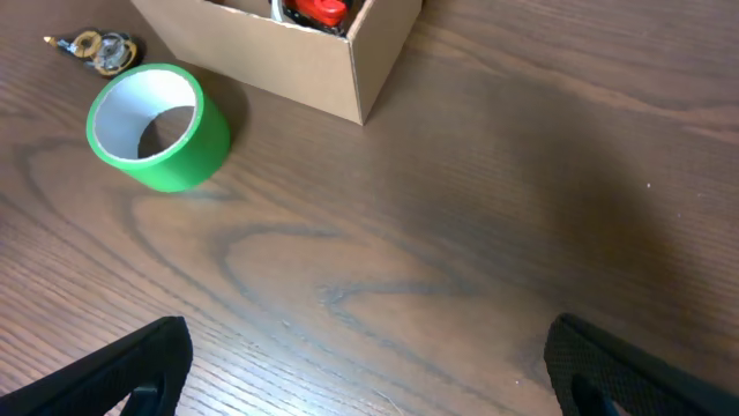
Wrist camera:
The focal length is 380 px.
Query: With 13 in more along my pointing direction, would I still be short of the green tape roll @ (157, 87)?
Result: No
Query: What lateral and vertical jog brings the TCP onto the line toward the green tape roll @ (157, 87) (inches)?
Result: Left by 6.7 in; up by 1.3 in
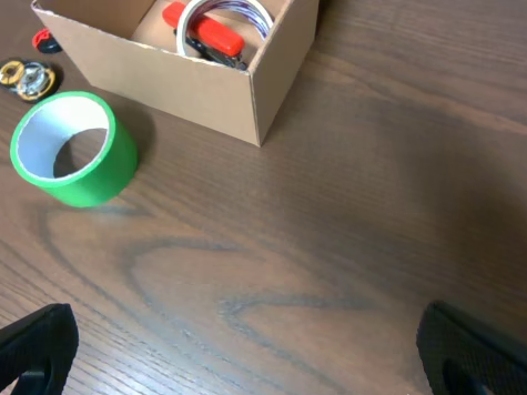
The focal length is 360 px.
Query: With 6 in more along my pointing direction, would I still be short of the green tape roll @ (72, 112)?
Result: Yes
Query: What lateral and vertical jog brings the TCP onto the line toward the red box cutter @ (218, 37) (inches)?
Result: Left by 1.0 in; up by 2.7 in
